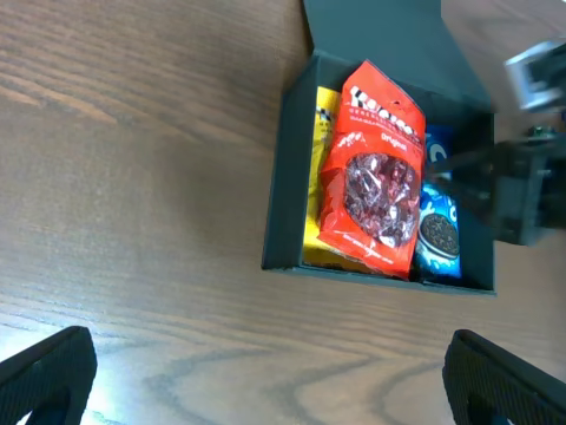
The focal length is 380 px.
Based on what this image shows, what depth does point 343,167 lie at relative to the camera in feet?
1.022

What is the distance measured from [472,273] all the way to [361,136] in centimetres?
17.6

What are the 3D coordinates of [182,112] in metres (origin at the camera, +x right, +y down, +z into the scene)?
(-0.095, -0.093, 0.355)

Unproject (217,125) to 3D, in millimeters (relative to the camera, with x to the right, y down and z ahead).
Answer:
(-63, -83, 366)

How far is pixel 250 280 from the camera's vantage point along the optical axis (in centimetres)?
35.3

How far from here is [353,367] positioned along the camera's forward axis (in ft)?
1.233

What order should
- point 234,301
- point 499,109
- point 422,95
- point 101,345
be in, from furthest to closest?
point 499,109 → point 422,95 → point 234,301 → point 101,345

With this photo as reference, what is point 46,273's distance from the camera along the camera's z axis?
0.296 m

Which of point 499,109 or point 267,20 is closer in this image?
point 267,20

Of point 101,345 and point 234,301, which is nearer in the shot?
point 101,345

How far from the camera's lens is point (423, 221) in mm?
380

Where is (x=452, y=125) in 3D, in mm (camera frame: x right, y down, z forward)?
(180, -92, 414)

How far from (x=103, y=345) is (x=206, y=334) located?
84mm

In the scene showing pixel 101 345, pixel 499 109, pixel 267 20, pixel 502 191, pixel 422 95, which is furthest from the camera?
pixel 499 109

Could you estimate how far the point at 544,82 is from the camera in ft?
0.841

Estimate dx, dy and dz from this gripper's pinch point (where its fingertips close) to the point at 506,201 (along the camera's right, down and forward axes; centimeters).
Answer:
(15.5, -4.1, 16.8)

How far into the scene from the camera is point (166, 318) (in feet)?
1.059

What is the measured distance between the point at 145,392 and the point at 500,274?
40.6cm

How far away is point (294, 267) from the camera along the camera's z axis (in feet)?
0.954

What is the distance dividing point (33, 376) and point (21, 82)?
0.327 m

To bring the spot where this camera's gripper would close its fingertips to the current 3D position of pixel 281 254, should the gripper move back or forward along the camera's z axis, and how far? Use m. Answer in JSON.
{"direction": "forward", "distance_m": 0.225}

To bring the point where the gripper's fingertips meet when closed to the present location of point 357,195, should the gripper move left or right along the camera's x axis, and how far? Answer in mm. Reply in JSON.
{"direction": "right", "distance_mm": 65}

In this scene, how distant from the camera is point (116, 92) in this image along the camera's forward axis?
33.7cm

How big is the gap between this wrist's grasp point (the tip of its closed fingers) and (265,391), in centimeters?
27.8

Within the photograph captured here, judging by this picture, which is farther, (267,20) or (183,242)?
(267,20)

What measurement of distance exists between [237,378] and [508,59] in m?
0.528

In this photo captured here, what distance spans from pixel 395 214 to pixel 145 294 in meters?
0.221
